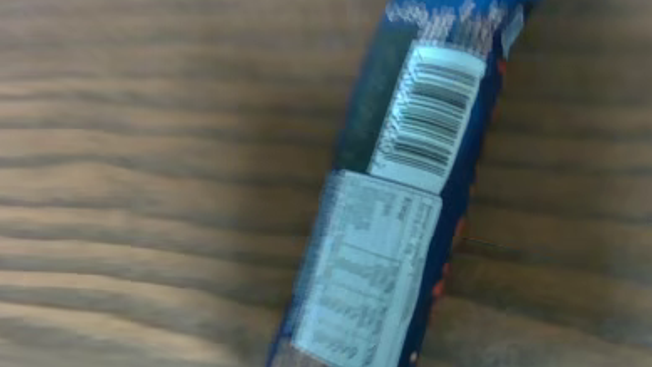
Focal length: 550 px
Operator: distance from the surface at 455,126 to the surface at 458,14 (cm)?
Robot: 2.5 cm
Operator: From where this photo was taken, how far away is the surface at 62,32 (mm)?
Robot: 170 mm
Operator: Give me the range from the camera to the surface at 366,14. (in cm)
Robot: 14.8 cm
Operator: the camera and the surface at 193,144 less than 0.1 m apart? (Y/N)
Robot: N
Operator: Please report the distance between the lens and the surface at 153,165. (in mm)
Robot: 159 mm
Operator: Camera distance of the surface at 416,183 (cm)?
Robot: 11.5 cm
